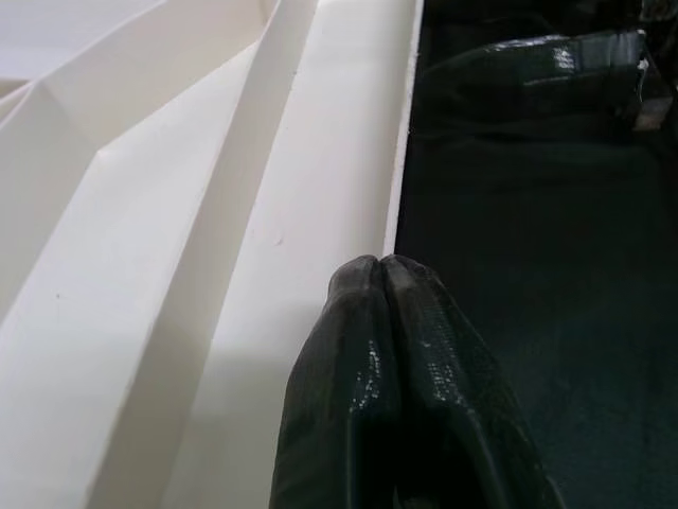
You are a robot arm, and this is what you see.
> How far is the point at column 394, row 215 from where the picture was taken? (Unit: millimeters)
About 130 mm.
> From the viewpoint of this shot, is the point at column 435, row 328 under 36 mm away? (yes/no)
No
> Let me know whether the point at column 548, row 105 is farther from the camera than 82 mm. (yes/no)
Yes
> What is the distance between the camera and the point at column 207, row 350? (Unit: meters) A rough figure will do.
Roughly 0.13 m from the viewpoint.
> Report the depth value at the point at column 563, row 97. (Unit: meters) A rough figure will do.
The depth is 0.15 m.
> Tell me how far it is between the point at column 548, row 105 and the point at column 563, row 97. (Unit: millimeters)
Around 6 mm.
